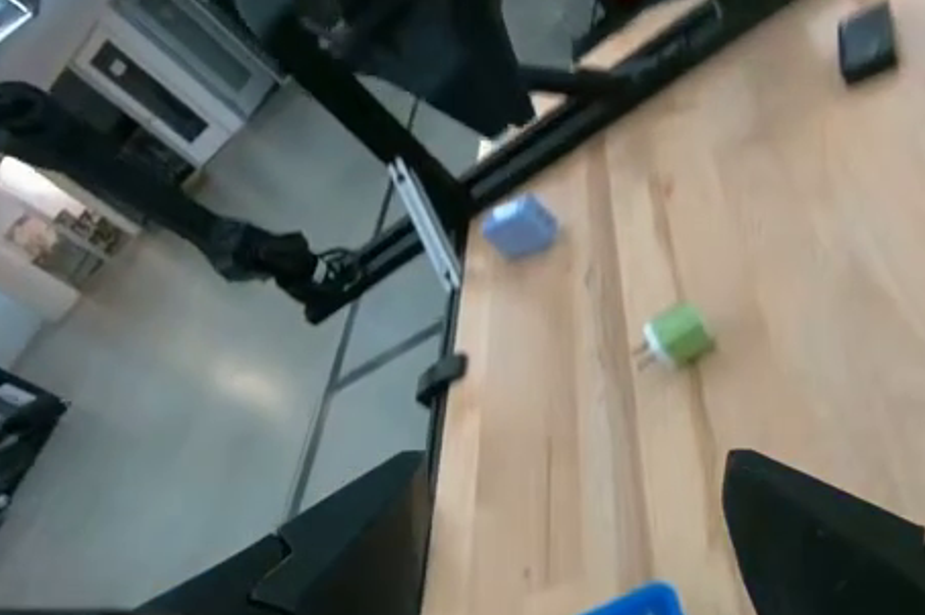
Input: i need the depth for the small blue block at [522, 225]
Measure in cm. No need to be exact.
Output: It's 61 cm away.
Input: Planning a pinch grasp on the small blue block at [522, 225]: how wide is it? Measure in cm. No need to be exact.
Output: Close to 6 cm.
